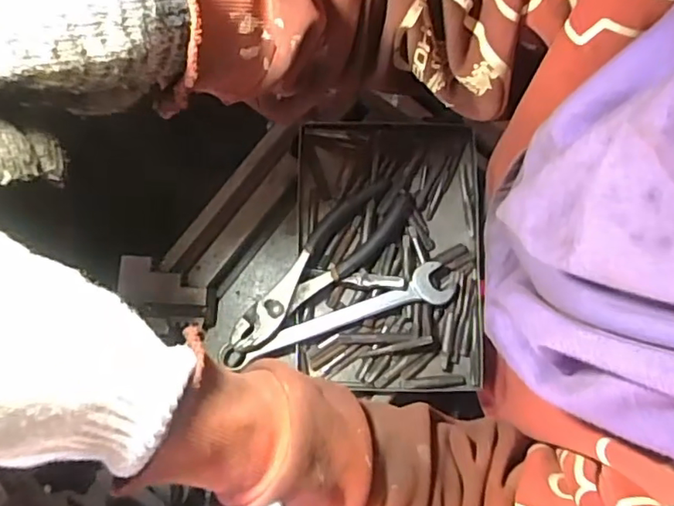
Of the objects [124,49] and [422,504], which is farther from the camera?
[422,504]

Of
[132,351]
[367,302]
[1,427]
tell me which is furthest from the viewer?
[367,302]

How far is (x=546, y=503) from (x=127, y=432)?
0.190m

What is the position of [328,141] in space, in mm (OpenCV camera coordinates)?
(-8, -103, 531)

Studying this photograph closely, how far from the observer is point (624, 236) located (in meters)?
0.226

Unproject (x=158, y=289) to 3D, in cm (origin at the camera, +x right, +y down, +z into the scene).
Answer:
(-15.3, 3.1, 49.2)

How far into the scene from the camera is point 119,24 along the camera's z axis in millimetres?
231

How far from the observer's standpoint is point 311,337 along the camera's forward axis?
19.33 inches

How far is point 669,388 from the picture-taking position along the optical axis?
0.199 meters

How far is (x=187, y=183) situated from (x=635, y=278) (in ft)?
1.309

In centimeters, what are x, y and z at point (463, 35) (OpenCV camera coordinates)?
(7.7, -13.2, 34.8)

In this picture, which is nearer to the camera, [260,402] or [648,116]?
[648,116]

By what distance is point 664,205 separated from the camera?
213 millimetres

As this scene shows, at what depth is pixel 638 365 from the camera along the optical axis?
210 millimetres

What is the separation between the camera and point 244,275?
0.523 metres

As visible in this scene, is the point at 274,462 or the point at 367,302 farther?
the point at 367,302

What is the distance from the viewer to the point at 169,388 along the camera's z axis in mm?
228

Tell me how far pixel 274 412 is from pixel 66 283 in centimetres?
10.6

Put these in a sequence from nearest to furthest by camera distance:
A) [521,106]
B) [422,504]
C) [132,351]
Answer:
[132,351] < [422,504] < [521,106]

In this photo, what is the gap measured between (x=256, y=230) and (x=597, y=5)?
337 millimetres

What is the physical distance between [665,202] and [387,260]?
31.0 cm

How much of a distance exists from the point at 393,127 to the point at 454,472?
1.076 feet

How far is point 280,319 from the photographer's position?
484 mm
